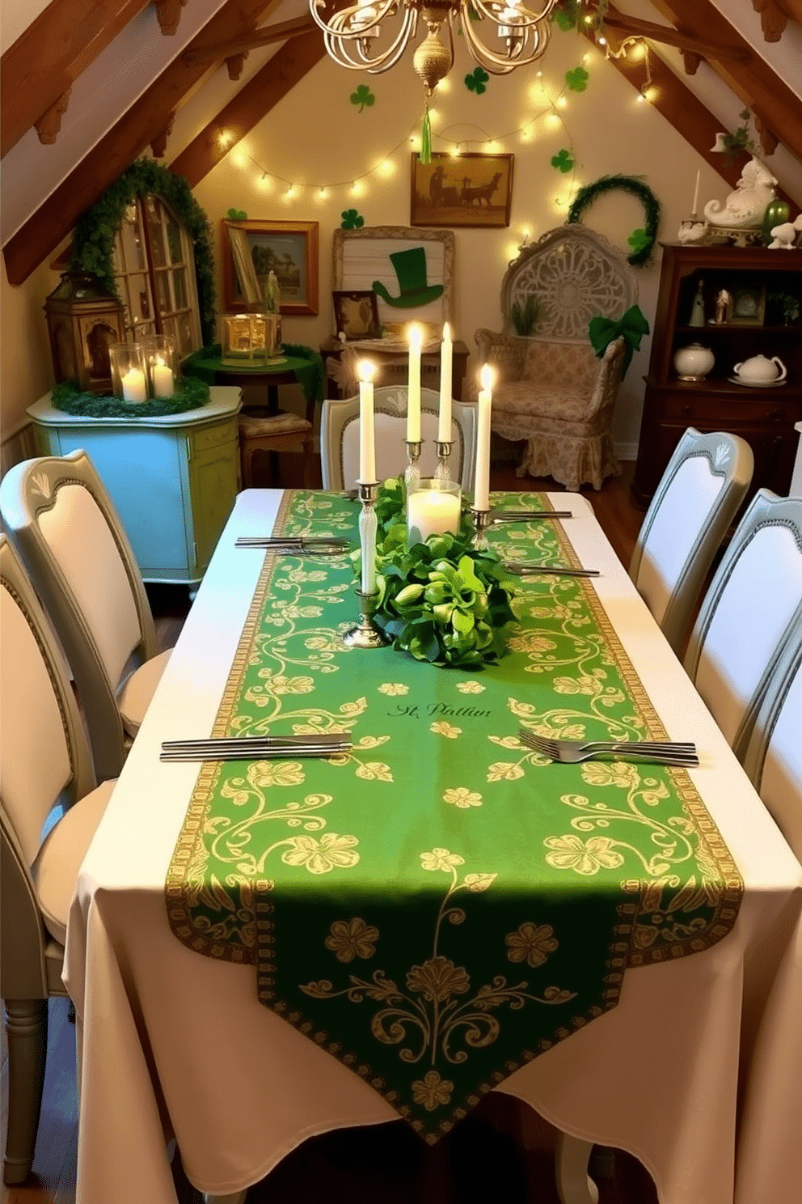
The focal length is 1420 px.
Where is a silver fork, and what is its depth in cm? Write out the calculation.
Pixel: (612, 747)
Opposite edges: (518, 737), (696, 754)
Size in pixels = √((696 − 518)² + (754 − 737)²) = 179 px
True size ≈ 23.4 cm
Depth = focal length × true size ÷ size in pixels = 1420 × 23.4 ÷ 179 = 185.6 cm
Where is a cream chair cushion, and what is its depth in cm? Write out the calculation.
Pixel: (66, 858)
Opposite edges: (44, 926), (103, 782)
Size in pixels = √((103 − 44)² + (926 − 782)²) = 156 px
True size ≈ 22.0 cm
Depth = focal length × true size ÷ size in pixels = 1420 × 22.0 ÷ 156 = 200.3 cm
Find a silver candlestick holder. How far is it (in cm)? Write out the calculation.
Pixel: (368, 574)
Opposite edges: (365, 646), (369, 481)
Size in pixels = √((369 − 365)² + (646 − 481)²) = 165 px
True size ≈ 24.7 cm
Depth = focal length × true size ÷ size in pixels = 1420 × 24.7 ÷ 165 = 212.6 cm
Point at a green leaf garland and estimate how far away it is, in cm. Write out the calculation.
Pixel: (439, 590)
Opposite edges: (377, 501), (492, 663)
Size in pixels = √((492 − 377)² + (663 − 501)²) = 199 px
True size ≈ 29.1 cm
Depth = focal length × true size ÷ size in pixels = 1420 × 29.1 ÷ 199 = 207.6 cm
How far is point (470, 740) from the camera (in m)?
1.897
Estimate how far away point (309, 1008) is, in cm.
170.1
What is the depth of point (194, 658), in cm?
210.8
